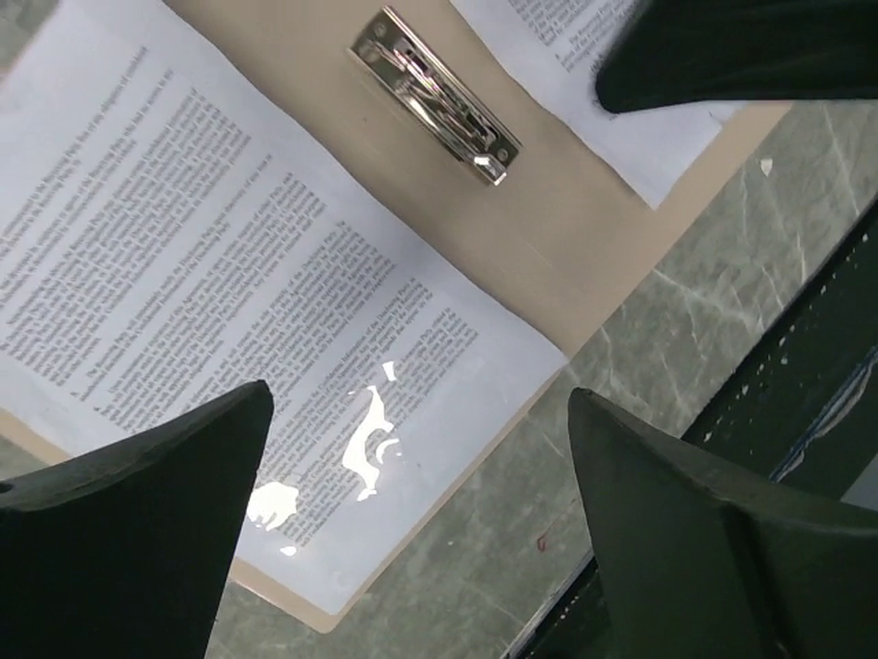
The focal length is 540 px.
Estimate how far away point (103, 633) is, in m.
0.079
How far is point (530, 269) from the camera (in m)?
0.303
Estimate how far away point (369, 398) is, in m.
0.300
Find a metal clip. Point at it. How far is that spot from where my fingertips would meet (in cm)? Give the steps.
Where the fingertips would meet: at (415, 397), depth ≈ 14.9 cm
Metal clip: at (388, 47), depth ≈ 26.9 cm
Ahead = object depth - fingertip depth = 26.9 - 14.9 = 12.0 cm
Right of the fingertips ≈ -1.8 cm
Down from the fingertips ≈ -16.2 cm
Total distance = sqrt(ahead^2 + right^2 + down^2) = sqrt(12.0^2 + (-1.8)^2 + (-16.2)^2) = 20.2 cm
